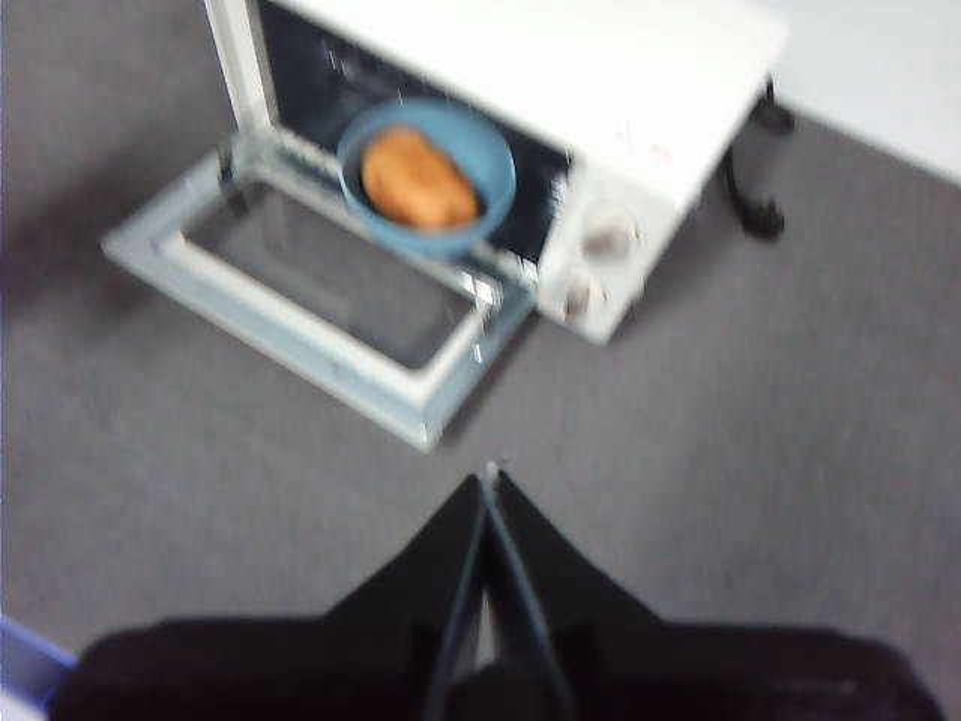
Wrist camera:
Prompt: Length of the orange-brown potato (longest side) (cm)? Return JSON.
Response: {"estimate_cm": 8.6}

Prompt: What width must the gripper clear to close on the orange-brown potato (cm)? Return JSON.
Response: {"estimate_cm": 6.0}

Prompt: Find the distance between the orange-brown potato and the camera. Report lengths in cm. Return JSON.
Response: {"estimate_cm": 45.0}

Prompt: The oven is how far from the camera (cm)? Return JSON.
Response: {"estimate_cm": 42.4}

